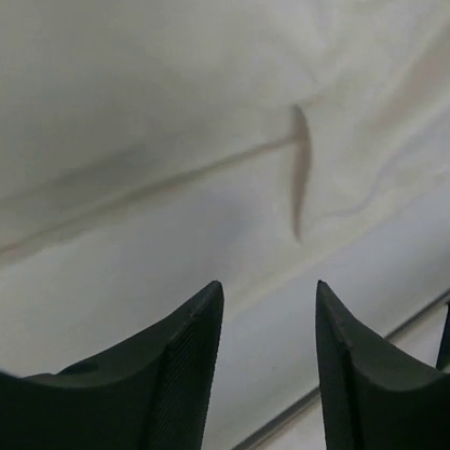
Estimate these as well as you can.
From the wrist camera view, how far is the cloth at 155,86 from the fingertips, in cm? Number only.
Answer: 8
